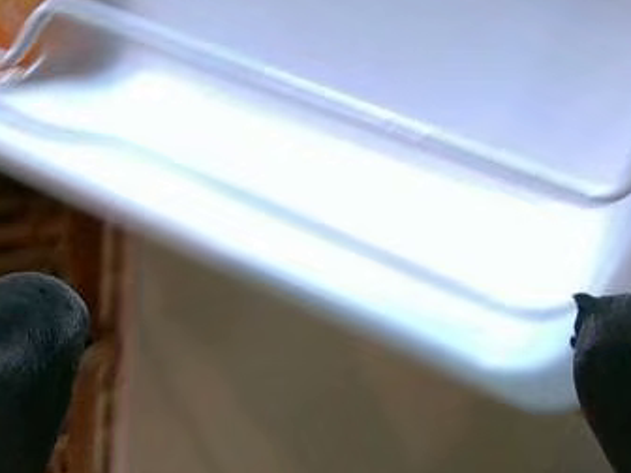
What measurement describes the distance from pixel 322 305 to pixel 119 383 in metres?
0.353

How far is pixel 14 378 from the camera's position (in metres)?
0.075

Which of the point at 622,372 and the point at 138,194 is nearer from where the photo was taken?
the point at 622,372

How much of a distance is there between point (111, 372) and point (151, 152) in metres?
0.325

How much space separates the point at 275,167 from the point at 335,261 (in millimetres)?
40

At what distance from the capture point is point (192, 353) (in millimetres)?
522

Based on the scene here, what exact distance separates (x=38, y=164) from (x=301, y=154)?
88 millimetres

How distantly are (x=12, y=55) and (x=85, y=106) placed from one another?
0.032 metres

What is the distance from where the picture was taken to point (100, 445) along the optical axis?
59.1 centimetres

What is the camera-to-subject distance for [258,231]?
228mm

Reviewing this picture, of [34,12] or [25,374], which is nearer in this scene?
[25,374]

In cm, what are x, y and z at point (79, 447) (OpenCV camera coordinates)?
(-18.6, 16.7, 58.7)

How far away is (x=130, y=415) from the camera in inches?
21.10

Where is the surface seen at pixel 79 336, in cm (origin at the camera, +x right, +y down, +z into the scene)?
(-3.1, 1.3, 9.8)

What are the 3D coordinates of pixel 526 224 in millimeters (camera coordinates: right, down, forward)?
(61, -3, 226)

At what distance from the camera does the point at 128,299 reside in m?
0.477

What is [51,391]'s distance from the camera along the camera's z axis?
0.088m

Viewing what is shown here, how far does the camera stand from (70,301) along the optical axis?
0.311 ft

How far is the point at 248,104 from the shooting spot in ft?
0.855

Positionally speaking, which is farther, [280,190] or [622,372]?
[280,190]

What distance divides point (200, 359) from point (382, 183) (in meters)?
0.326
